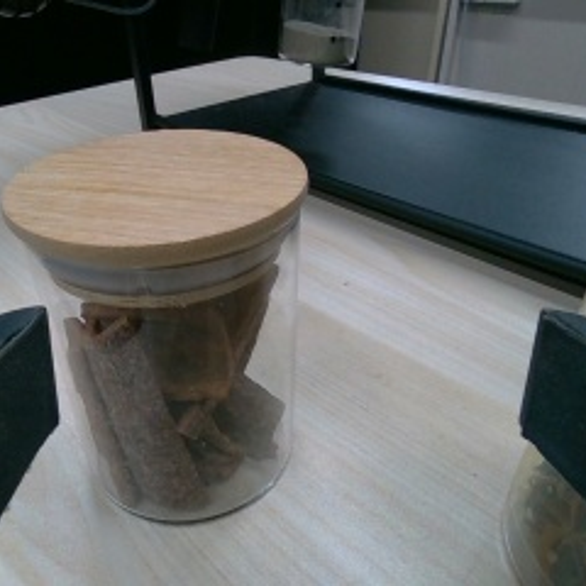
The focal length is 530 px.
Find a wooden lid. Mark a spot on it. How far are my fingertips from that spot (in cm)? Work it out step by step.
Where the fingertips would meet: at (280, 324), depth ~ 11.2 cm
Wooden lid: at (164, 198), depth ~ 11.1 cm
Ahead = object depth - fingertip depth = 11.1 - 11.2 = -0.1 cm
Right of the fingertips ~ -2.4 cm
Down from the fingertips ~ -2.6 cm
Straight-line distance = sqrt(ahead**2 + right**2 + down**2) = sqrt((-0.1)**2 + (-2.4)**2 + (-2.6)**2) = 3.5 cm
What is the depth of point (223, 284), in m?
0.106
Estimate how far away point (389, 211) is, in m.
0.279
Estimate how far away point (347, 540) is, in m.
0.139
